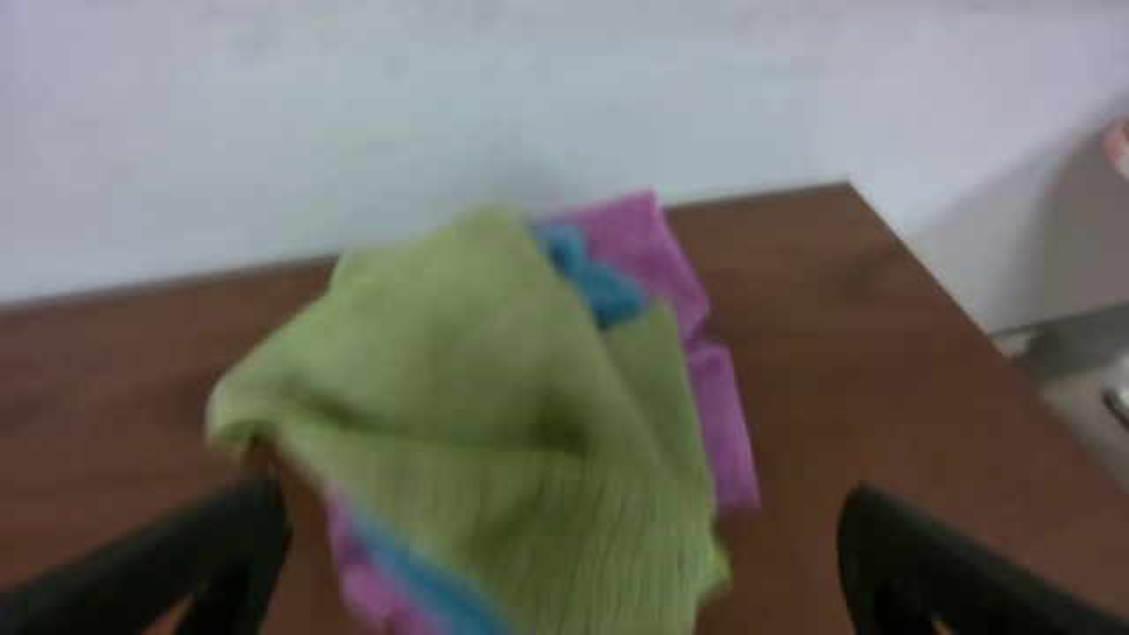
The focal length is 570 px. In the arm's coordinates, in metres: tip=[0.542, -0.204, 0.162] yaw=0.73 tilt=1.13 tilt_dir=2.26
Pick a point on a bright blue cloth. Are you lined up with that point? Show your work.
Bright blue cloth: pixel (597, 283)
Where the gripper would land if lowered straight down: below the picture
Gap right in the picture ≈ 0.023 m
Gap up in the picture ≈ 0.144 m
Picture right, in the arm's axes = (cos(yaw), sin(yaw)) = (cos(0.73), sin(0.73)) = (0.745, 0.667)
Picture up, in the arm's axes = (-sin(yaw), cos(yaw)) = (-0.667, 0.745)
Move = gap right * picture right + gap up * picture up = 0.023 * (0.745, 0.667) + 0.144 * (-0.667, 0.745) = (-0.079, 0.123) m
Goal = tip + move = (0.542, -0.204) + (-0.079, 0.123) = (0.463, -0.081) m
Length of the move = sqrt((-0.079)^2 + 0.123^2) = 0.146 m
Lined up (within 0.02 m)? 0.146 >= 0.02, so no
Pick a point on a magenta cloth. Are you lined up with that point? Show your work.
Magenta cloth: pixel (667, 258)
Where the gripper would land if lowered straight down: below the picture
Gap right in the picture ≈ 0.073 m
Gap up in the picture ≈ 0.207 m
Picture right, in the arm's axes = (cos(yaw), sin(yaw)) = (cos(0.73), sin(0.73)) = (0.745, 0.667)
Picture up, in the arm's axes = (-sin(yaw), cos(yaw)) = (-0.667, 0.745)
Move = gap right * picture right + gap up * picture up = 0.073 * (0.745, 0.667) + 0.207 * (-0.667, 0.745) = (-0.084, 0.203) m
Goal = tip + move = (0.542, -0.204) + (-0.084, 0.203) = (0.458, -0.001) m
Length of the move = sqrt((-0.084)^2 + 0.203^2) = 0.220 m
Lined up (within 0.02 m)? 0.220 >= 0.02, so no
